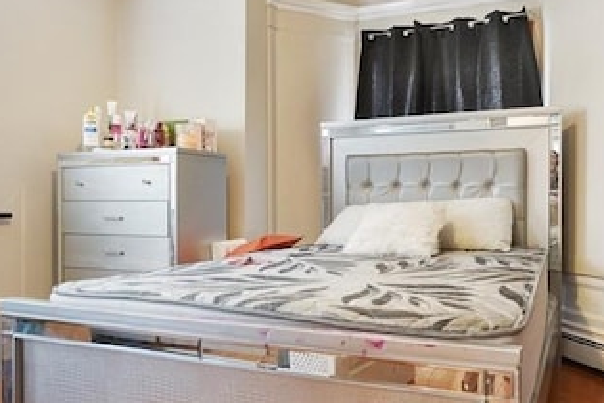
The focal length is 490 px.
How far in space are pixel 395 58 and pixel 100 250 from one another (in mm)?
2270

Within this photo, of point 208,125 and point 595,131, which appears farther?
point 208,125

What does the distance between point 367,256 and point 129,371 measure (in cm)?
117

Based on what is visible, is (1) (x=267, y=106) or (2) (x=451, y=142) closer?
(2) (x=451, y=142)

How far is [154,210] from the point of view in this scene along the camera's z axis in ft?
9.73

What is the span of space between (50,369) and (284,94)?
237 centimetres

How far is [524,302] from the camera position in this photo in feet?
3.99

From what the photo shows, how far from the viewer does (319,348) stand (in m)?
1.12

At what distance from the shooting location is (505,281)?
1503 mm

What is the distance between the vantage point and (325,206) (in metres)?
3.29

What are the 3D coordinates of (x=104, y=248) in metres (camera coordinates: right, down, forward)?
(-1.12, 0.28, 3.14)

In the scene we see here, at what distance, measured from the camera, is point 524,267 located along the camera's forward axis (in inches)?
71.2

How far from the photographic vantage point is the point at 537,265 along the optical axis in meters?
1.89

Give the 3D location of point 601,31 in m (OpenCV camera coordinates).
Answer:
(1.69, -0.96, 2.49)

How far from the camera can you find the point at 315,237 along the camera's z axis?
11.5 ft

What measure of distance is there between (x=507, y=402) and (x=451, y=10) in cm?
301

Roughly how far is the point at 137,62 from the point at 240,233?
4.81 feet

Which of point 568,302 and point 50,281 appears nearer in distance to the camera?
point 568,302

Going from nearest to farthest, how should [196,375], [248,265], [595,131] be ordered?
[196,375], [248,265], [595,131]

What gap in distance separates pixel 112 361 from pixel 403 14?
2.97 metres

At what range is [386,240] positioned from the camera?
2.32 metres

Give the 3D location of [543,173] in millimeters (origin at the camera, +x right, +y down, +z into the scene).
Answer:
(1402, -161, 2599)

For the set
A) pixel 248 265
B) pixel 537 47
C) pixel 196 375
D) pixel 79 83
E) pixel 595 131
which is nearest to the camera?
pixel 196 375
